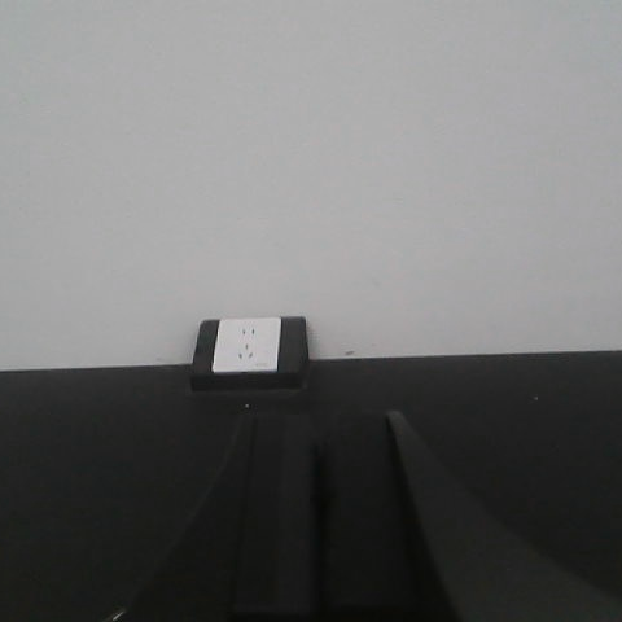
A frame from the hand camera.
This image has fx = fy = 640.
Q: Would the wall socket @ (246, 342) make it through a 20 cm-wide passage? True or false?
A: true
